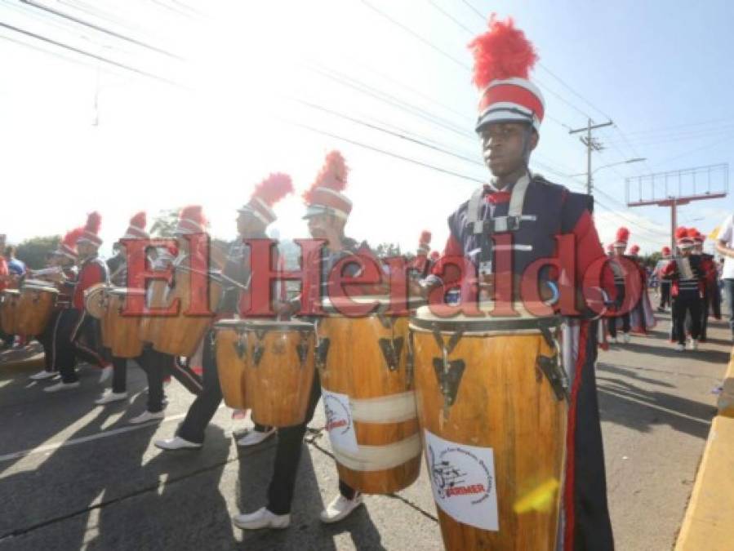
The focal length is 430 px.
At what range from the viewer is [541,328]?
141 centimetres

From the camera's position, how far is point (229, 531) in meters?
2.53

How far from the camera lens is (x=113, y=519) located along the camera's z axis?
2646 millimetres

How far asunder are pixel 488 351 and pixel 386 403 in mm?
711

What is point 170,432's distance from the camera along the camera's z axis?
416 centimetres

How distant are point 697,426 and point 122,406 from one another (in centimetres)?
595

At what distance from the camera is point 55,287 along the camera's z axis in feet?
21.0

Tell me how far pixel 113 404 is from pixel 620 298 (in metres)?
7.76

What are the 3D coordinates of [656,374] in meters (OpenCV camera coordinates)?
(4.09, 1.40, 6.12)

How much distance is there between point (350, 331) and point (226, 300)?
2367 millimetres

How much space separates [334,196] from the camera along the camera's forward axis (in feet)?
11.0

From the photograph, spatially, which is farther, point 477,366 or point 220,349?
point 220,349

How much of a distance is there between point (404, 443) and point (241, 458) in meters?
2.10

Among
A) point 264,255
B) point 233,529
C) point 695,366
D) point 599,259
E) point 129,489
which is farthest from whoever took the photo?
point 695,366

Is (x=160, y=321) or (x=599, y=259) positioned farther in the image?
(x=160, y=321)

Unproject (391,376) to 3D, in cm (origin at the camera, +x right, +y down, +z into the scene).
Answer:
(11, 46, 196)

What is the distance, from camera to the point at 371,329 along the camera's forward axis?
200 cm

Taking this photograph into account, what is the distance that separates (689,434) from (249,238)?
4307mm

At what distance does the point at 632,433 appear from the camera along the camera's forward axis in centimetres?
385

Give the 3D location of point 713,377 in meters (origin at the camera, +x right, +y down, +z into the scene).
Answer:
(4.66, 1.37, 5.81)

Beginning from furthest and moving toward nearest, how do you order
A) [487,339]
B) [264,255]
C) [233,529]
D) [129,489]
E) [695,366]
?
[695,366]
[264,255]
[129,489]
[233,529]
[487,339]

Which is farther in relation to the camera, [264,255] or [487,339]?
[264,255]

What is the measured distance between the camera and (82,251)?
21.8 ft
